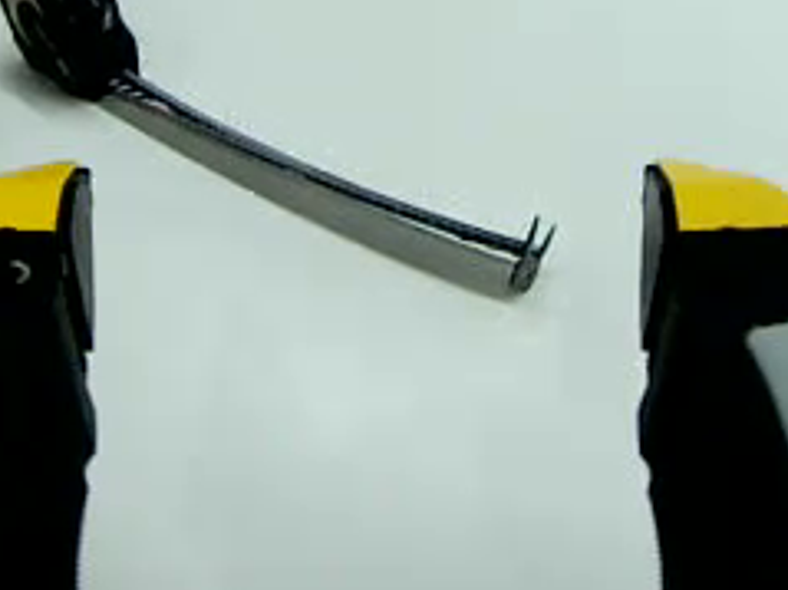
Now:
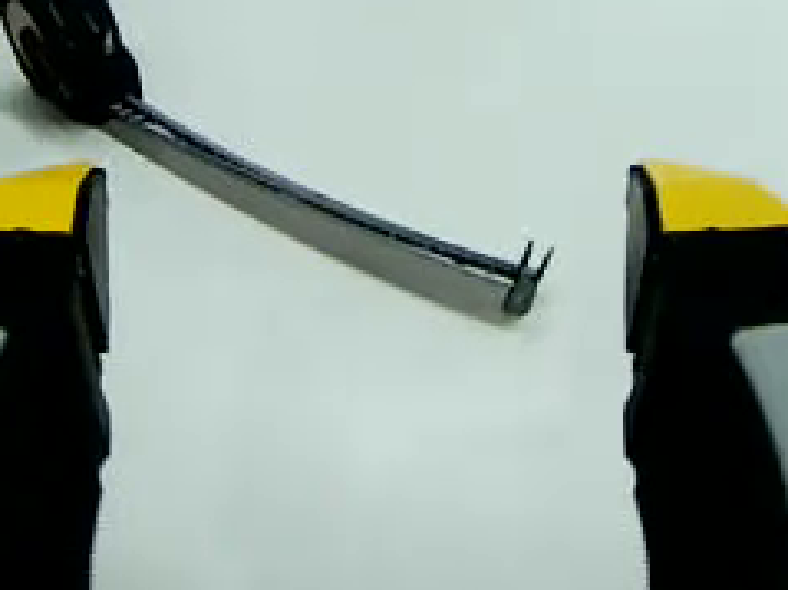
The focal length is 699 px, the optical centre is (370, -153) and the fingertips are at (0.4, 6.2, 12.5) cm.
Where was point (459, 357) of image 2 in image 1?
[462, 332]
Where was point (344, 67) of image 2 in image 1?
[341, 46]
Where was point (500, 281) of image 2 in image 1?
[505, 257]
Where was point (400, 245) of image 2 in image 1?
[404, 221]
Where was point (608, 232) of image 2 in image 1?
[622, 226]
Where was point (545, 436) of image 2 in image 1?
[547, 413]
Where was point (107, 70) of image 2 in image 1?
[105, 46]
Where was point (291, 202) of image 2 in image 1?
[294, 178]
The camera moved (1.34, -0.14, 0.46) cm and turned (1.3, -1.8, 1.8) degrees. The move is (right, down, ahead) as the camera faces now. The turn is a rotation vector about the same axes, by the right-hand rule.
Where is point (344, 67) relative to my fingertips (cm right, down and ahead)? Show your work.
In image 1: (341, 46)
Lens distortion: small
Without the rotation = (341, 46) rotated by (-1.3, 1.8, -1.8) degrees = (369, 64)
Shift in x = 369 - 344 = 25 px
Pixels from centre = 369 - 370 = -1 px
Depth = (focal length * move right - pixels from centre * move ahead) / shift = (699 * 1.34 - (-1) * 0.46) / 25 = (936.66 - (-0.46)) / 25 = 937.12 / 25 = 37.5 cm
Right of the camera: about -1.4 cm
Down from the camera: about 12.3 cm
Offset = (right, down, depth) - fingertips = (-1.4, 12.3, 37.5) - (0.4, 6.2, 12.5) = (-1.8, 6.1, 25.0) cm
Between the fingers? no
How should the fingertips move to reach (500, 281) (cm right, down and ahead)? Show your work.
In image 1: (505, 257)
Lens distortion: significant, but it mostly cancels in the depth
Without the rotation = (505, 257) rotated by (-1.3, 1.8, -1.8) degrees = (543, 277)
Shift in x = 543 - 500 = 43 px
Pixels from centre = 543 - 370 = 173 px
Depth = (focal length * move right - pixels from centre * move ahead) / shift = (699 * 1.34 - 173 * 0.46) / 43 = (936.66 - 79.58) / 43 = 857.08 / 43 = 19.9 cm
Right of the camera: about 4.4 cm
Down from the camera: about 14.6 cm
Offset = (right, down, depth) - fingertips = (4.4, 14.6, 19.9) - (0.4, 6.2, 12.5) = (4.0, 8.4, 7.4) cm
Between the fingers? no
